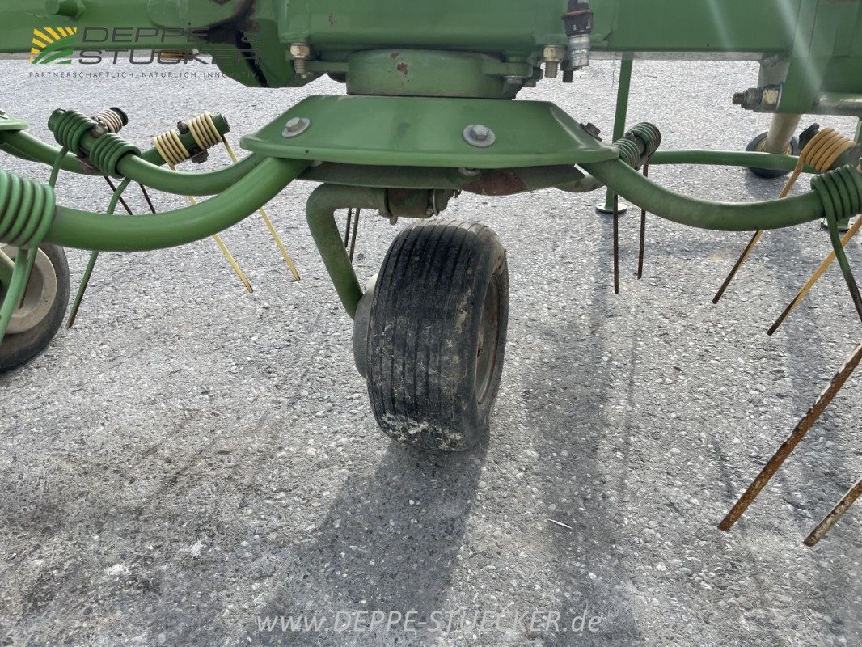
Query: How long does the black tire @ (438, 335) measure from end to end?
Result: 1.3 feet.
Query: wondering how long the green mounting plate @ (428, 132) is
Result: 1.8 feet.
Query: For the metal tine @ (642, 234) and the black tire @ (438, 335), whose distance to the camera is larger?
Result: The metal tine.
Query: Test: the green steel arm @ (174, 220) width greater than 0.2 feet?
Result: No.
